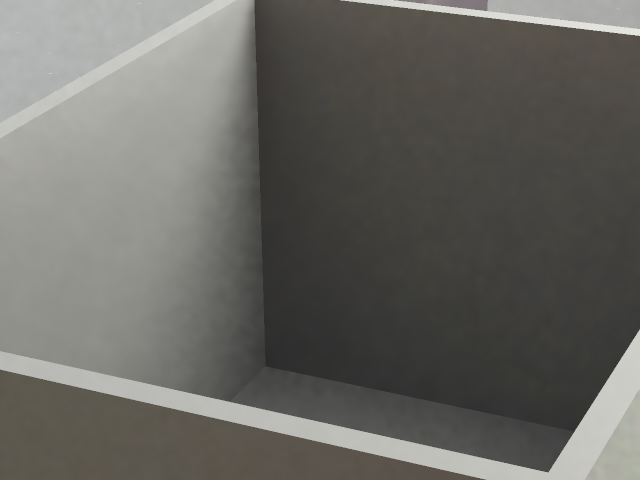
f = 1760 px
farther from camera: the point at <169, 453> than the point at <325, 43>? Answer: No
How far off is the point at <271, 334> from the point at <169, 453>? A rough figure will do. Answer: The distance is about 460mm.
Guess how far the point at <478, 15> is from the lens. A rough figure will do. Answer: It's roughly 850mm from the lens.
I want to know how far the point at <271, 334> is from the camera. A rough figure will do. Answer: It's about 975mm away.
